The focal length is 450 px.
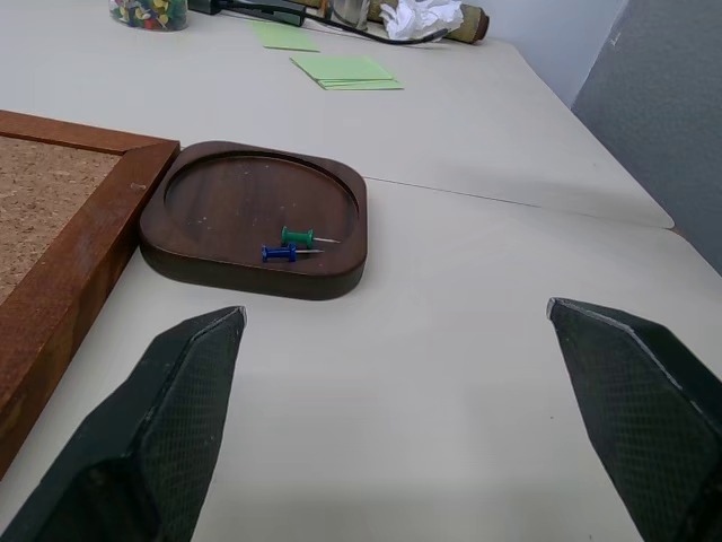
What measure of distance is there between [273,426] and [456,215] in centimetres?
15.9

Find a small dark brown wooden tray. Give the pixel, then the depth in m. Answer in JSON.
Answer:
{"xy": [227, 272], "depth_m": 0.164}

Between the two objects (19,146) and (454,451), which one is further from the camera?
(19,146)

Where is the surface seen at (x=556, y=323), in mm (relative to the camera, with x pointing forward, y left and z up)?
(100, -45, -11)

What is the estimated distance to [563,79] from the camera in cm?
65.2

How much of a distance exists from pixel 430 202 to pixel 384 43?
1.102ft

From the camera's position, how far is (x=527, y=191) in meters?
0.287

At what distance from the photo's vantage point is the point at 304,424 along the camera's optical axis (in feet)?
0.422

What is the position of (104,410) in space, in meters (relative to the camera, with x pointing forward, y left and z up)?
(0.061, 0.035, -0.019)

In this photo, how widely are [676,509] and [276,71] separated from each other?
1.220 feet

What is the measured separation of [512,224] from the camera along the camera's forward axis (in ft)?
0.822

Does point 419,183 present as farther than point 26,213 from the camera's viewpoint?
Yes

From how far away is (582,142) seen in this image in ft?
1.252

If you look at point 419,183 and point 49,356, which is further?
point 419,183

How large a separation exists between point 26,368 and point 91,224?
64 mm

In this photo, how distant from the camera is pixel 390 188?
0.250 m

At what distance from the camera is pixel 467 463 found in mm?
129

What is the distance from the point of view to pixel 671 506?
0.210 feet
